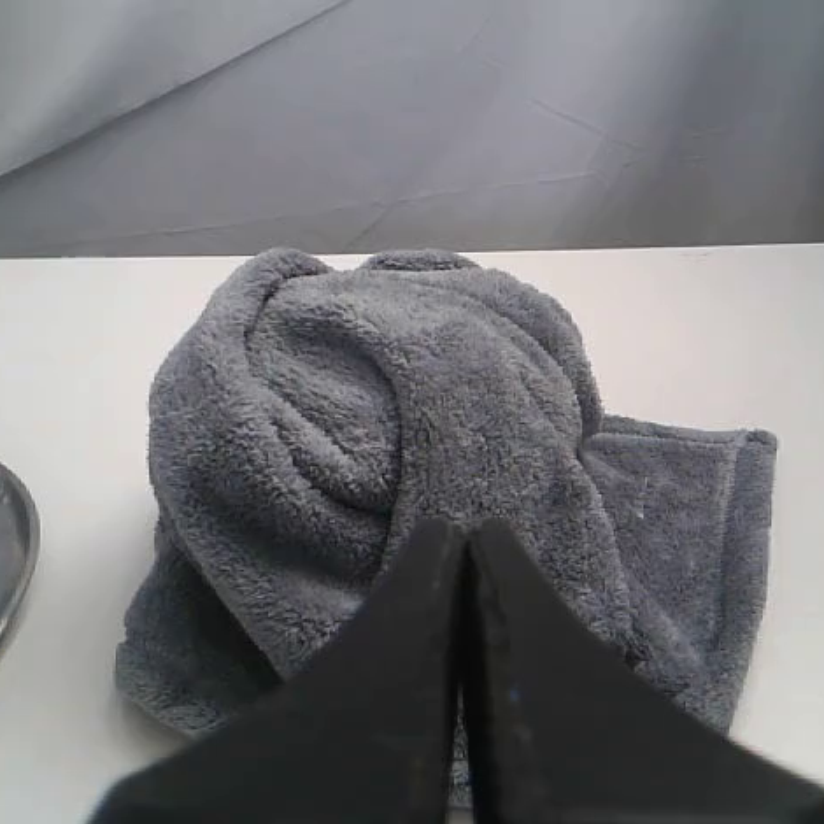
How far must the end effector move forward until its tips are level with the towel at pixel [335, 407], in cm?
19.9 centimeters
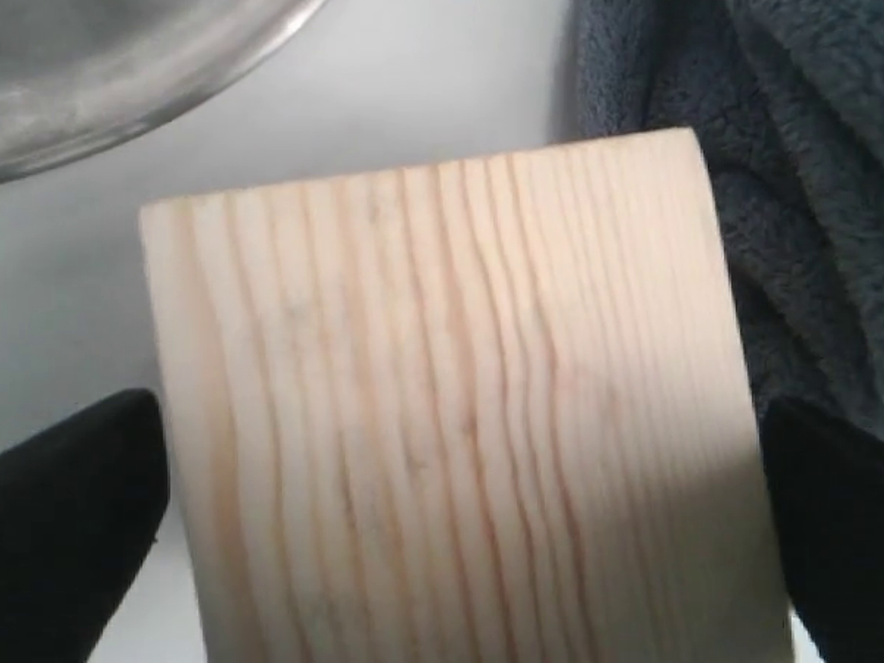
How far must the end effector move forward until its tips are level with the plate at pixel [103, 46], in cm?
7.3 centimeters
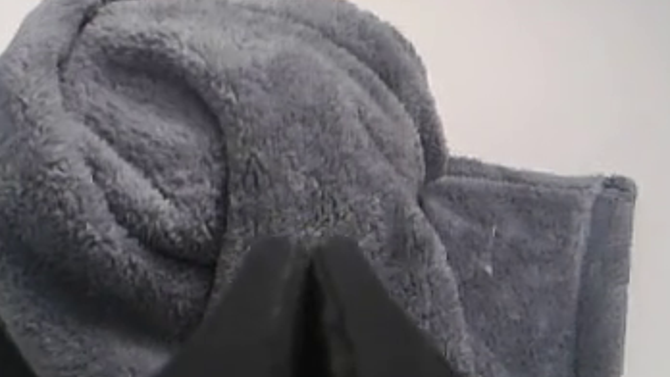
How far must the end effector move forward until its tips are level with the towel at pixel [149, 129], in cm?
20.4 centimeters
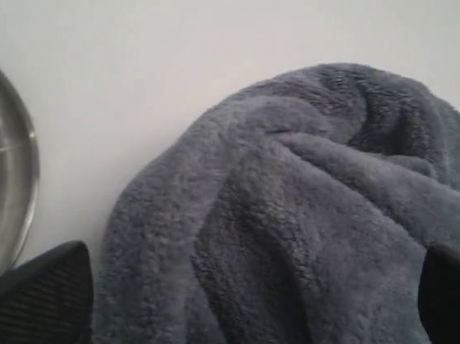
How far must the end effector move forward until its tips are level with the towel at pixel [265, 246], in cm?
4.6 centimeters
